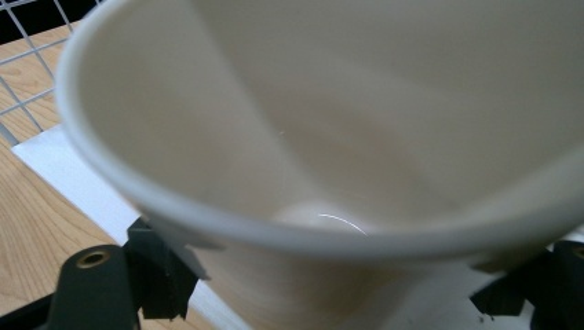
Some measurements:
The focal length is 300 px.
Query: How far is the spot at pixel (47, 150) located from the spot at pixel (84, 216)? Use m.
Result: 0.057 m.
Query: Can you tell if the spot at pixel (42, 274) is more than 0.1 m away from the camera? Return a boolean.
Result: True
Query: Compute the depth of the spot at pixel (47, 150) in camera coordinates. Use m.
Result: 0.192 m.
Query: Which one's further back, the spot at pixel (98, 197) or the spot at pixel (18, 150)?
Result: The spot at pixel (18, 150).
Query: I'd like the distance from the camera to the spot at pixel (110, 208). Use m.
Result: 0.160 m.
